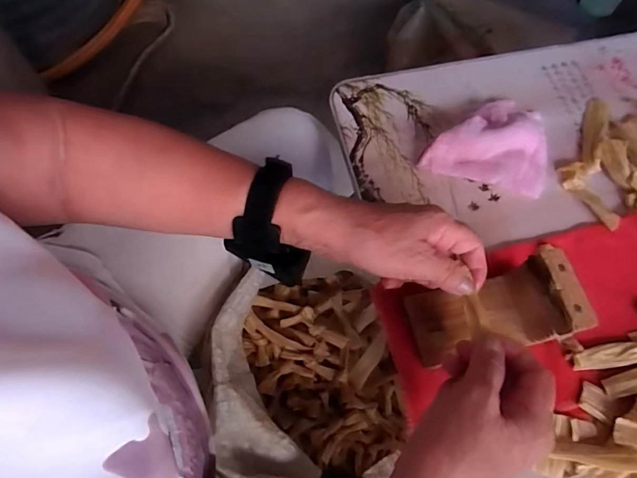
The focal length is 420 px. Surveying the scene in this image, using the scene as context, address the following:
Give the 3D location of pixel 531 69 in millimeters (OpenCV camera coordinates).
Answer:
(245, -195, 485)

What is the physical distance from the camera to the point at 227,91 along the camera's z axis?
1.061 metres

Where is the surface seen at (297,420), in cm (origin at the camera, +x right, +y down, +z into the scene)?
(-3.0, 25.9, 60.1)

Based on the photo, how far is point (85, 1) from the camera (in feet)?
3.235

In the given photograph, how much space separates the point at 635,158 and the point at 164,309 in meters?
0.508

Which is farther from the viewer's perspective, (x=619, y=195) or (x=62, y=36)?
(x=62, y=36)

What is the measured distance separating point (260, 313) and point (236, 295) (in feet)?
0.560

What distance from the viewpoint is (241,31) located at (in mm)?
1133

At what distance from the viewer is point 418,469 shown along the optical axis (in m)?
0.233

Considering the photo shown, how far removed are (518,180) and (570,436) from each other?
0.227 m

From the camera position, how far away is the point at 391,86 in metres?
0.474

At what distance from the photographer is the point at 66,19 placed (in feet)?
3.139

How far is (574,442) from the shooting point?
1.066ft

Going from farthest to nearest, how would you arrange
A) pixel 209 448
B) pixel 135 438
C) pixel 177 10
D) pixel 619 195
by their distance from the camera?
pixel 177 10
pixel 619 195
pixel 209 448
pixel 135 438

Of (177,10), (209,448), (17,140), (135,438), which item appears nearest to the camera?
(135,438)

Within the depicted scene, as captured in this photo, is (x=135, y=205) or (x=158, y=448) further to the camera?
(x=135, y=205)

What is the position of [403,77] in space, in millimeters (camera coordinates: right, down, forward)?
(97, -185, 482)

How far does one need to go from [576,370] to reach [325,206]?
25.6cm

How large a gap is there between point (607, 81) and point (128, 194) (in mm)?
523

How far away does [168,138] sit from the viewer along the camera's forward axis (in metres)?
0.292

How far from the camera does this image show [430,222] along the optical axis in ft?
0.978

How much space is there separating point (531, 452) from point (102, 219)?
12.45 inches

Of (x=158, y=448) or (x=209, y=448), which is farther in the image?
(x=209, y=448)
